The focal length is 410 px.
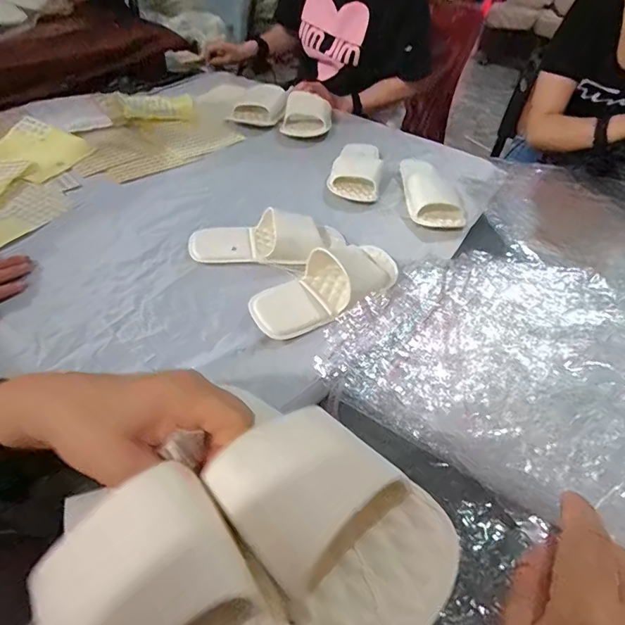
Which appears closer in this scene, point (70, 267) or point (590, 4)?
point (70, 267)

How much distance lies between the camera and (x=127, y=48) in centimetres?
108.2

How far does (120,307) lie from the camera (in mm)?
540

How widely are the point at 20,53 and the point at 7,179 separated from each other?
37.3 cm

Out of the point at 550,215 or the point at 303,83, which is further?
the point at 303,83

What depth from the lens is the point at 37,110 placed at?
2.992 feet

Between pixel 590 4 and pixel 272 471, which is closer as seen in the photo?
pixel 272 471

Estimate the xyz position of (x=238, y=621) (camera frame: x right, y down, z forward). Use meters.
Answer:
(-0.034, 0.144, 0.190)

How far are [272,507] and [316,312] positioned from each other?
35.4 cm

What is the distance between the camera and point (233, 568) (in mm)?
188

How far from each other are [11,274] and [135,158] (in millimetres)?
397

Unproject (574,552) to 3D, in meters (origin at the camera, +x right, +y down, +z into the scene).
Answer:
(0.118, 0.108, 0.183)

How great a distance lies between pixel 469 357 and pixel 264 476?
1.152 ft

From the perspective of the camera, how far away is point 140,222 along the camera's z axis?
26.90 inches

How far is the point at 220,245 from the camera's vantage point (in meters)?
0.624

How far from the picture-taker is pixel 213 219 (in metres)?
0.711

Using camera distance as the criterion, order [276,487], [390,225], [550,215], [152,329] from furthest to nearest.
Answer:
[550,215] > [390,225] > [152,329] > [276,487]

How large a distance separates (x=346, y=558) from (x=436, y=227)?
630 millimetres

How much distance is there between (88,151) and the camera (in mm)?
808

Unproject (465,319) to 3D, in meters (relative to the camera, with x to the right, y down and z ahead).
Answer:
(0.204, 0.010, 0.542)

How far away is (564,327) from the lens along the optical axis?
52.6 centimetres

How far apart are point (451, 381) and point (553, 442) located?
0.374 ft

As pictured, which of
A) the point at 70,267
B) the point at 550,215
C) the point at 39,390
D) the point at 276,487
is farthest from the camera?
the point at 550,215
